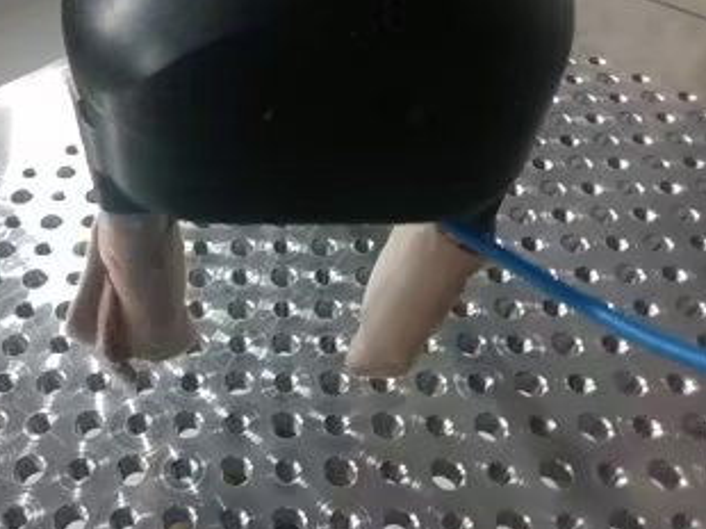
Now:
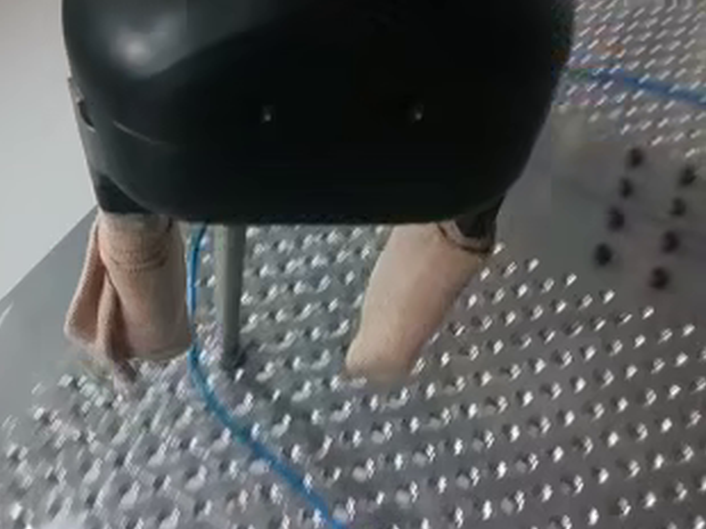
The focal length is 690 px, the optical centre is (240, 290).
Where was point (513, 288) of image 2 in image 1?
[660, 116]
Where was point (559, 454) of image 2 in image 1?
[679, 280]
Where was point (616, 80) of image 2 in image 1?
out of view
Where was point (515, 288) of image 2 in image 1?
[664, 117]
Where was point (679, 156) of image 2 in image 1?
out of view
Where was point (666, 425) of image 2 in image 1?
out of view
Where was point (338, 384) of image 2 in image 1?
hidden
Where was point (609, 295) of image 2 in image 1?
out of view
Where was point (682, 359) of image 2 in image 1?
out of view
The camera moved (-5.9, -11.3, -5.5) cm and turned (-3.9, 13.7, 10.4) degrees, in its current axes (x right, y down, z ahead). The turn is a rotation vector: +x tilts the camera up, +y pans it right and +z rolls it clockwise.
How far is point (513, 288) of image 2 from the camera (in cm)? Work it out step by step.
Same point in image 1: (660, 116)
Lens distortion: small
With the camera's turn undone = (660, 116) rotated by (3.9, -13.7, -10.4) degrees = (429, 32)
Shift in y = 32 - 288 = -256 px
Pixels from centre = 32 - 290 = -258 px
Depth = (focal length * move down - pixels from centre * move ahead) / shift = (690 * (-11.3) - (-258) * (-5.5)) / (-256) = (-7797 - 1419) / (-256) = -9216 / (-256) = 36.0 cm
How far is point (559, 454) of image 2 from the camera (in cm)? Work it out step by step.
Same point in image 1: (679, 280)
Lens distortion: small
With the camera's turn undone = (679, 280) rotated by (3.9, -13.7, -10.4) degrees = (465, 179)
Shift in y = 179 - 454 = -275 px
Pixels from centre = 179 - 290 = -111 px
Depth = (focal length * move down - pixels from centre * move ahead) / shift = (690 * (-11.3) - (-111) * (-5.5)) / (-275) = (-7797 - 610.5) / (-275) = -8407.5 / (-275) = 30.6 cm
